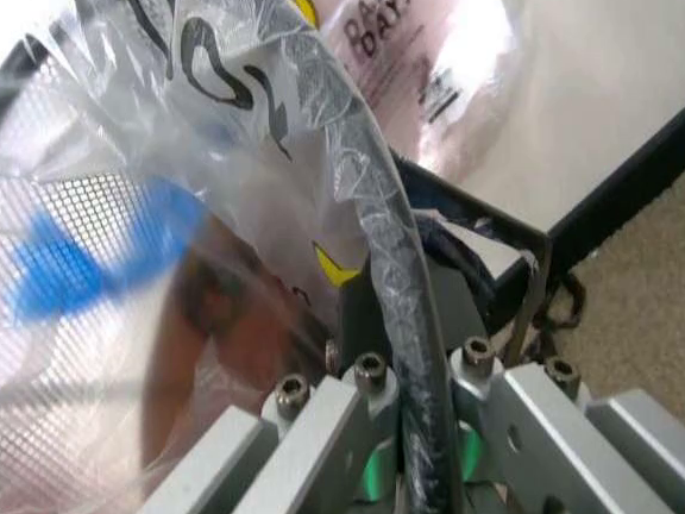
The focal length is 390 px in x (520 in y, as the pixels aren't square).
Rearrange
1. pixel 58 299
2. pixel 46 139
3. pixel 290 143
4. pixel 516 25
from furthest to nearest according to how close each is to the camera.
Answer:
pixel 516 25
pixel 58 299
pixel 46 139
pixel 290 143

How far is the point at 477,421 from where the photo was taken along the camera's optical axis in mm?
91

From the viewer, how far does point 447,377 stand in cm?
9.3

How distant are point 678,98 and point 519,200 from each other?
0.155 m

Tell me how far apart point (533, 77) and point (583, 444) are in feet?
1.181

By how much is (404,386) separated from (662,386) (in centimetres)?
35.1

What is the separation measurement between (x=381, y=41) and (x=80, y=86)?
0.235m

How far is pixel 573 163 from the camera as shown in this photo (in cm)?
39.3

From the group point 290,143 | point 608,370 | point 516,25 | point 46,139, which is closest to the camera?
point 290,143

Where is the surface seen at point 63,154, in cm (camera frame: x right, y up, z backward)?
(-11.3, 3.1, -15.8)

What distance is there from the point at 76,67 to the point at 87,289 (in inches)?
3.53

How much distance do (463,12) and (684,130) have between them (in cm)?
26.0

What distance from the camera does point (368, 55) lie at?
325mm

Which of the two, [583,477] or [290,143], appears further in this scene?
[290,143]

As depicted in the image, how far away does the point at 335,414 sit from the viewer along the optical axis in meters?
0.075

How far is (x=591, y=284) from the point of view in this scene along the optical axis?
413mm

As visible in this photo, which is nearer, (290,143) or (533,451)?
(533,451)

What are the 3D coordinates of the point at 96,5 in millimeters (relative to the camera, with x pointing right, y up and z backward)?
(-78, 60, -123)

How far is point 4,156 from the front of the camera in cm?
15.4

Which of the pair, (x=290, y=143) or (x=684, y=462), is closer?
(x=684, y=462)

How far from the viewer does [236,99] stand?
121mm

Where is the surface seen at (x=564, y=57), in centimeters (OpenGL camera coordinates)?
(20.4, 13.8, -35.1)

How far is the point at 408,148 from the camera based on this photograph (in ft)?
1.177
